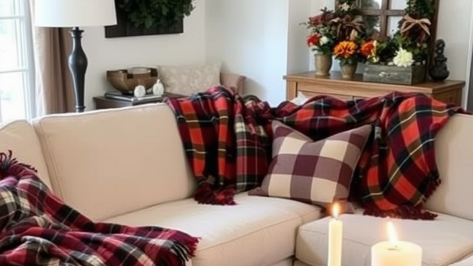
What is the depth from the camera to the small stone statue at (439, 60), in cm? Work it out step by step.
Edge pixels: (436, 39), (442, 81)
True span across the view ≈ 26.2 cm
Span in pixels = √((442 - 436)² + (81 - 39)²) = 42 px
Focal length ≈ 800 px
Depth = focal length × true span / span in pixels = 800 × 26.2 / 42 = 499.0 cm
